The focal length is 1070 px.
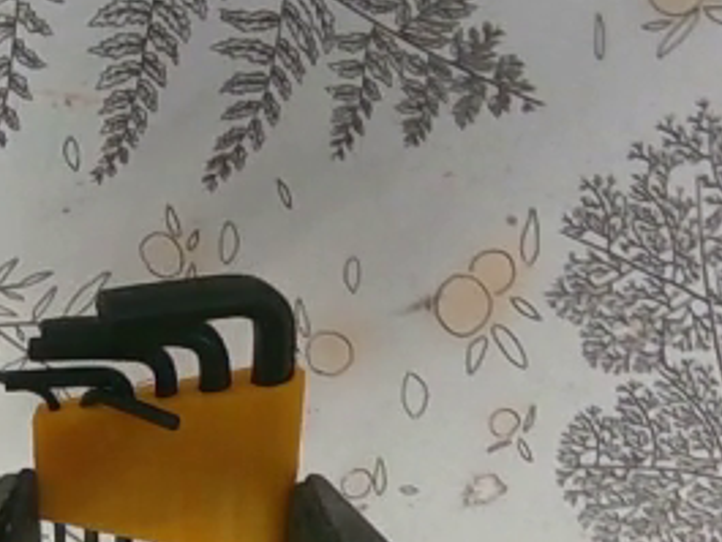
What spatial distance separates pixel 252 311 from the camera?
13.3 centimetres

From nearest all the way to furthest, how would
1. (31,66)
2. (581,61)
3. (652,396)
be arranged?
(31,66) < (581,61) < (652,396)

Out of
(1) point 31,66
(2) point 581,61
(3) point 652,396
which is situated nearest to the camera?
(1) point 31,66

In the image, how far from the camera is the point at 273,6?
0.546 feet

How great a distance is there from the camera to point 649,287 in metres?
0.20

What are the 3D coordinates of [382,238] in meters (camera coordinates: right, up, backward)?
(0.003, 0.005, -0.182)

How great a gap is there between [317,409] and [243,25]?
0.07 m

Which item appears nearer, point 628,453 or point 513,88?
point 513,88

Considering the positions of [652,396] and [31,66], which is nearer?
[31,66]

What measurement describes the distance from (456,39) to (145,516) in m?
0.09

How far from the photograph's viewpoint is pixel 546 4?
0.579 feet

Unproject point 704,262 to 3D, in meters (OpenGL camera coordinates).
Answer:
(0.058, 0.001, -0.197)

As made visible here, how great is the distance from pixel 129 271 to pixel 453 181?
0.181 feet

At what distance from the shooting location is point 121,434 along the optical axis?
0.445ft

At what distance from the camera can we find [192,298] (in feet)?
0.43

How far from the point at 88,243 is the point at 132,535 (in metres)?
0.05

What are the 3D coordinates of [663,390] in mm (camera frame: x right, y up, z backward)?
(53, -22, -203)

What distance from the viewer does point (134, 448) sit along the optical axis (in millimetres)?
136

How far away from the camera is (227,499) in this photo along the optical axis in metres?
0.14

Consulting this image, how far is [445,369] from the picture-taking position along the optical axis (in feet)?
0.63

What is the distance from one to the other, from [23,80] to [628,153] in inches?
3.89

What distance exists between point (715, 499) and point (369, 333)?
0.08 meters

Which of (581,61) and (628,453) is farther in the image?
(628,453)
